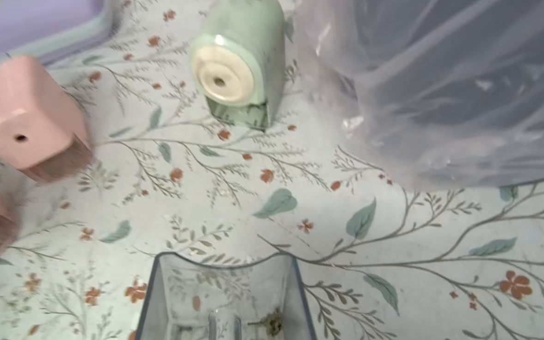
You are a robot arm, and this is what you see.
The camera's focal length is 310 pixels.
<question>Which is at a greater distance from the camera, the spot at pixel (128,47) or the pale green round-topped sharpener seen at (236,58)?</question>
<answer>the spot at pixel (128,47)</answer>
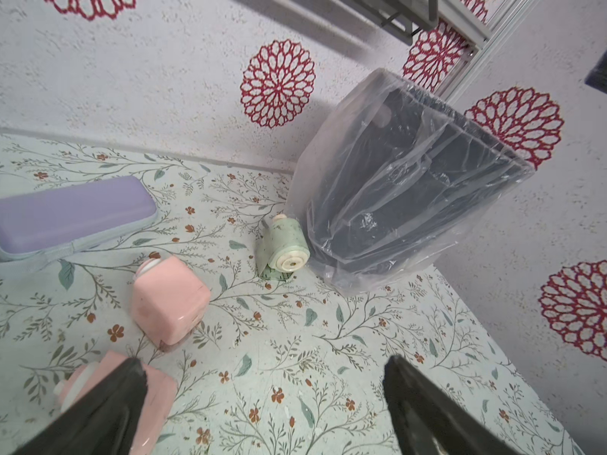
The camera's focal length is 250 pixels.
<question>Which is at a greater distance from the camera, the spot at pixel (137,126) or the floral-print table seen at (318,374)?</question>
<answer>the spot at pixel (137,126)</answer>
